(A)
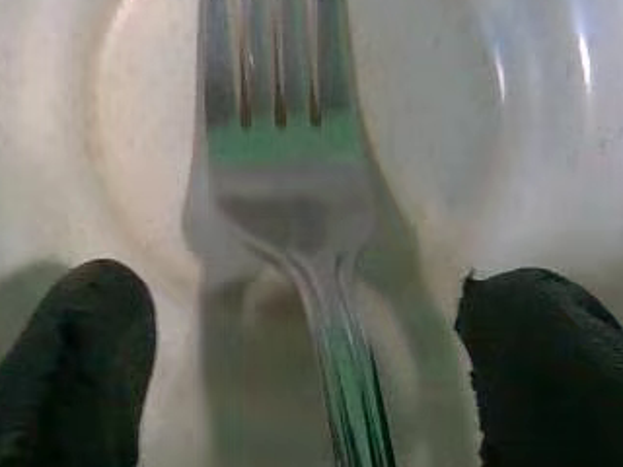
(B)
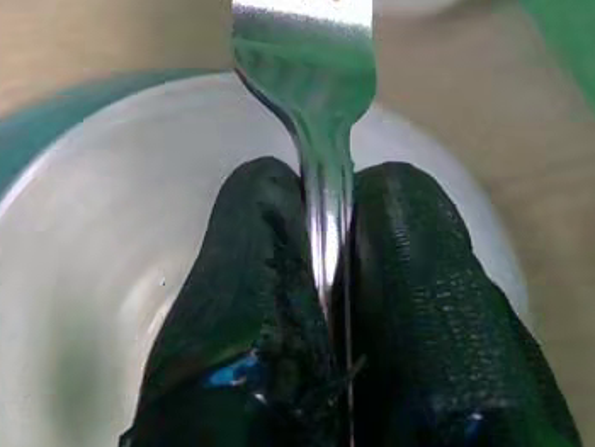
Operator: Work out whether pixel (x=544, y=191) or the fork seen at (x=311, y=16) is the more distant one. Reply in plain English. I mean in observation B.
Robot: Pixel (x=544, y=191) is the farther one.
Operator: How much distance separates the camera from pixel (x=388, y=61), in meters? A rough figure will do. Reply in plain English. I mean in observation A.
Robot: 0.13 m from the camera.
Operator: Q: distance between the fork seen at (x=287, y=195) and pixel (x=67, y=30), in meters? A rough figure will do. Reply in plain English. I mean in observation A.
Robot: 0.04 m or so.
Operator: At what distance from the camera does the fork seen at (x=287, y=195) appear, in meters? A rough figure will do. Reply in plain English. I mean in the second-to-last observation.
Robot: 0.12 m from the camera.
